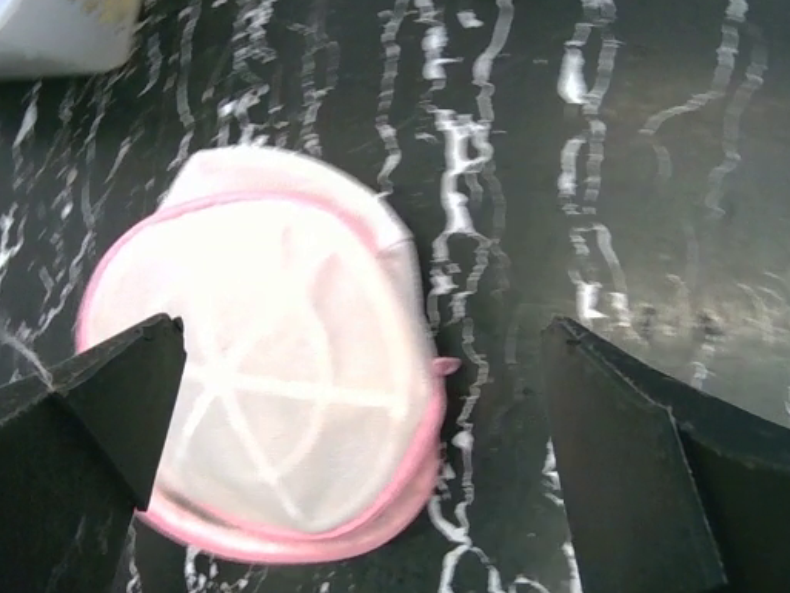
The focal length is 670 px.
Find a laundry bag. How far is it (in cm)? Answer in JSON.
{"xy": [270, 253], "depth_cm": 27.6}
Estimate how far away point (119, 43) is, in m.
0.412
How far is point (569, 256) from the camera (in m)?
0.285
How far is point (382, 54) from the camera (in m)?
0.348
